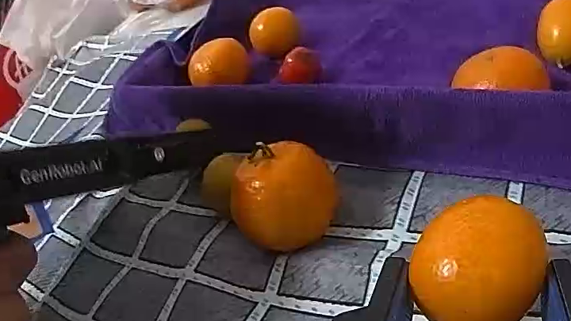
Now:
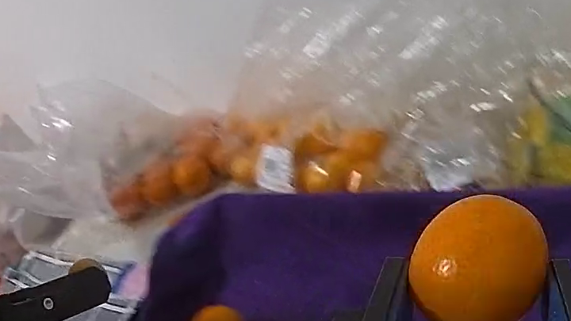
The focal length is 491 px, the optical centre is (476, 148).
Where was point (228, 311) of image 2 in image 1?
[284, 12]
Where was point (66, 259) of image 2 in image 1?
[113, 43]
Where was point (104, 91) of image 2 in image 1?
out of view
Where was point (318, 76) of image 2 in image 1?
out of view
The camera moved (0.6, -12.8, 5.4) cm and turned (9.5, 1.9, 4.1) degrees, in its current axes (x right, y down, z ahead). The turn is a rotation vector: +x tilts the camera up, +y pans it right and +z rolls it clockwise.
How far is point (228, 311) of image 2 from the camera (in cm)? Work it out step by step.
Match in image 1: (284, 12)
Lens distortion: too large to triangulate
Depth by eye ≈ 25.3 cm
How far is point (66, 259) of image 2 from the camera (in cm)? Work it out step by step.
Match in image 1: (113, 43)
Lens distortion: too large to triangulate
Depth by eye ≈ 35.5 cm
